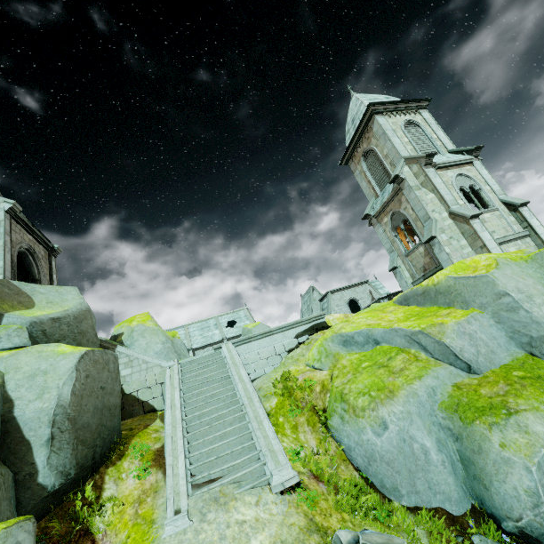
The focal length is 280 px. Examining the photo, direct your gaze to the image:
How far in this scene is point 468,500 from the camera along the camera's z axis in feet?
22.8

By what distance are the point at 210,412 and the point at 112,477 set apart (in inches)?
124

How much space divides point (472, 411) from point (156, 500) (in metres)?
8.31

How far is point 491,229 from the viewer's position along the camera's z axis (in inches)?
669

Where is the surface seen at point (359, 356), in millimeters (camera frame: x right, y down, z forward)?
(3420, 3323, 11048)

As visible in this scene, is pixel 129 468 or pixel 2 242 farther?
pixel 2 242

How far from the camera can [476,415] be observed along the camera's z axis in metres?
7.03

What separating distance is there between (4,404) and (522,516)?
459 inches

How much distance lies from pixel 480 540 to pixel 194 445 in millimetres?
7365

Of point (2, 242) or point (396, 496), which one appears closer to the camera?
point (396, 496)

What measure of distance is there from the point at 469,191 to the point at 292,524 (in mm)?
20162

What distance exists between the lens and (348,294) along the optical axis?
37.7 metres

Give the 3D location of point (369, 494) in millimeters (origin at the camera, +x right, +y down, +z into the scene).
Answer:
(2515, 5753, 7271)

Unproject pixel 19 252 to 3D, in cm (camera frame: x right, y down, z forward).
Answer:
(-1311, -102, 1481)

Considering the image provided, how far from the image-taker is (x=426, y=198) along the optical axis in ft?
59.8

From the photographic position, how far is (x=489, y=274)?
32.3 feet

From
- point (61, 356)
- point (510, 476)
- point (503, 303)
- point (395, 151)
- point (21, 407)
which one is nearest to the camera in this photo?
point (510, 476)

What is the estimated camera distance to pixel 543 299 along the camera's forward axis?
8906 millimetres

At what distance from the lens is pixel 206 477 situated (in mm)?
7562

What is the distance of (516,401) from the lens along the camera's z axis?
7.16 m

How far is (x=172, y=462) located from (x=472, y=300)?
11178 mm

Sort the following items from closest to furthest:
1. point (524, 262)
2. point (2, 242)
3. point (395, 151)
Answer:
point (524, 262), point (2, 242), point (395, 151)

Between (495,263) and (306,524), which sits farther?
(495,263)
